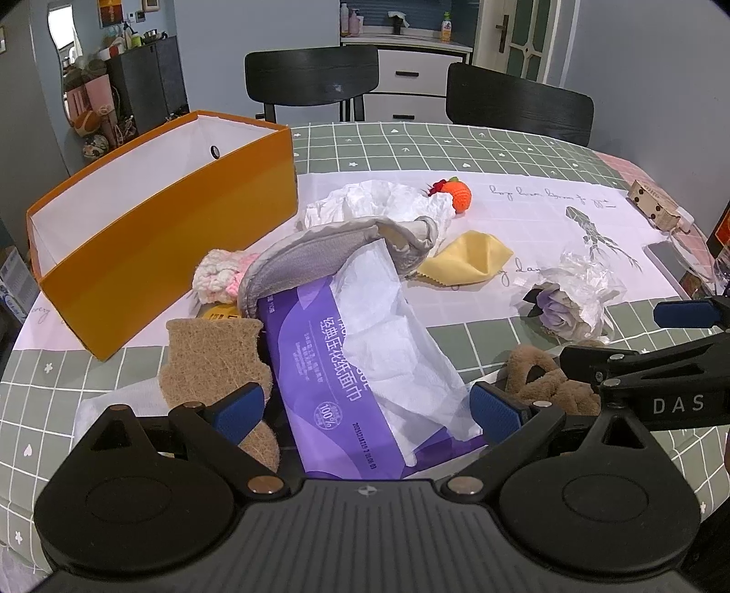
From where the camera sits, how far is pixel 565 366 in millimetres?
158

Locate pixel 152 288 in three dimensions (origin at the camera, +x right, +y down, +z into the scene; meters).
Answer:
(-0.204, -0.014, 0.280)

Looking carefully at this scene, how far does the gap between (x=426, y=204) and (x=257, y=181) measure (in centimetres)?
19.2

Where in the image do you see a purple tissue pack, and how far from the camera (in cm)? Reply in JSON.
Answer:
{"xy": [347, 379], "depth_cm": 17.6}

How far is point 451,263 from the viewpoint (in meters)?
0.327

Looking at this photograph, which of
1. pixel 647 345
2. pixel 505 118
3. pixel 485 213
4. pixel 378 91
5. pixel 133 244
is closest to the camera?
pixel 133 244

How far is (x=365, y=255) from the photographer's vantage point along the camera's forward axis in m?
0.222

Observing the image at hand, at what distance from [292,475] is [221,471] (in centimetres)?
17.2

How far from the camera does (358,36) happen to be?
1563 millimetres

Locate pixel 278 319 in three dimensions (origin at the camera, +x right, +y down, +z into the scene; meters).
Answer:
(-0.056, 0.010, 0.213)

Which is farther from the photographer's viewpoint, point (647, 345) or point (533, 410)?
point (647, 345)

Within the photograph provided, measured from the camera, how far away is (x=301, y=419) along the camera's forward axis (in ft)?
0.563

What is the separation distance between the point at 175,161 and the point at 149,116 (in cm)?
286.2

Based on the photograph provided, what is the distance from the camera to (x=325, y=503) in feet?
0.177

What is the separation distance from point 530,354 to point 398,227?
0.153 meters

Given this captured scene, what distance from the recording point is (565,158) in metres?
0.599

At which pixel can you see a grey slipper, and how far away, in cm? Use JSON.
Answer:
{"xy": [329, 256], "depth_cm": 22.0}

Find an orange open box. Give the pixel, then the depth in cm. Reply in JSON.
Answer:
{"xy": [151, 219], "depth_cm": 24.4}

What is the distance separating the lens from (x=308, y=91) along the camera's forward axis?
2.906ft

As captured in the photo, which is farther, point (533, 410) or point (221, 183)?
point (221, 183)
